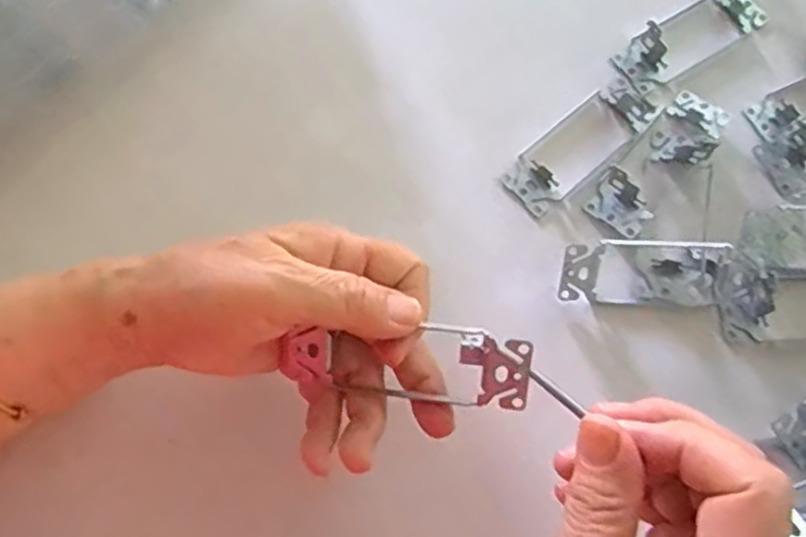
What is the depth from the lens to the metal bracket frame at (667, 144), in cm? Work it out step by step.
Opposite edges: (709, 102), (622, 238)
True span across the line of sight ≈ 9.4 cm
Span in the image = √((709 − 622)² + (238 − 102)²) = 161 px
Focal length ≈ 680 px
Distance = focal length × true span ÷ span in the image = 680 × 9.4 ÷ 161 = 39.7 cm
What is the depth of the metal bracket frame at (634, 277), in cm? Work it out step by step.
Opposite edges: (561, 268), (716, 274)
True span across the line of sight ≈ 8.5 cm
Span in the image = √((716 − 561)² + (274 − 268)²) = 155 px
Distance = focal length × true span ÷ span in the image = 680 × 8.5 ÷ 155 = 37.3 cm
